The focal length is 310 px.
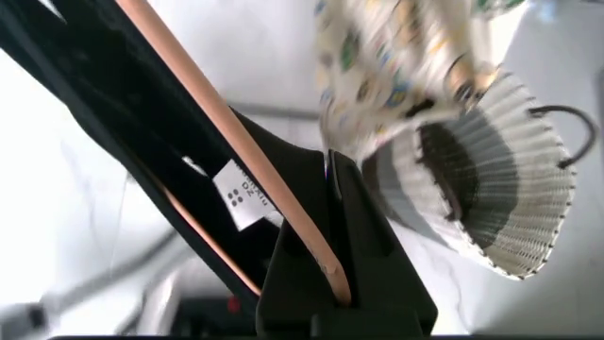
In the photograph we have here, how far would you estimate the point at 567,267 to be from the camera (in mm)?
1074

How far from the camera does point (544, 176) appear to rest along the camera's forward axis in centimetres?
72.5

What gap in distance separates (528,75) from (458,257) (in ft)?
2.533

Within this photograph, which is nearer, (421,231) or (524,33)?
(421,231)

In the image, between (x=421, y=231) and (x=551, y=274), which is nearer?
(x=421, y=231)

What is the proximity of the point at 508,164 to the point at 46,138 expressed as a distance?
146.1 cm

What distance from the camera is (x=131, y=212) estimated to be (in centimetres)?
102.5

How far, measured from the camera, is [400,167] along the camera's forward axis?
0.709 m

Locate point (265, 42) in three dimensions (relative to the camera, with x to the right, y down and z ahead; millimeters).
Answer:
(-126, -477, 1132)

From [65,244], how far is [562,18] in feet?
6.731

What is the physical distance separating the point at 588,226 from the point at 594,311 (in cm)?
29.6

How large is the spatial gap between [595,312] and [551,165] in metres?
0.769

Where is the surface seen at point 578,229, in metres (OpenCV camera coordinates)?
(1.026, 0.215, 1.102)

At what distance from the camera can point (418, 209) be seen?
28.88 inches

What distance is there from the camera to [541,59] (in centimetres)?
119.7

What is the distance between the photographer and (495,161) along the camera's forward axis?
34.33 inches

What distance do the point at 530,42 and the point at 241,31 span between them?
1147 mm

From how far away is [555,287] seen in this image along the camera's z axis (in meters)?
1.061

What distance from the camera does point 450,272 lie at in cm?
104.6

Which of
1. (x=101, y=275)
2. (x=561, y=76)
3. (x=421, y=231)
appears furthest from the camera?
(x=561, y=76)

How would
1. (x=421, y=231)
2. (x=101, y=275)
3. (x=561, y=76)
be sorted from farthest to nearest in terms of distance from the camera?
(x=561, y=76), (x=101, y=275), (x=421, y=231)

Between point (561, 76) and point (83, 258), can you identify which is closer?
point (83, 258)

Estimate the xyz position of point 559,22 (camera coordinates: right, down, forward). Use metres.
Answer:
(1.059, -0.604, 1.224)
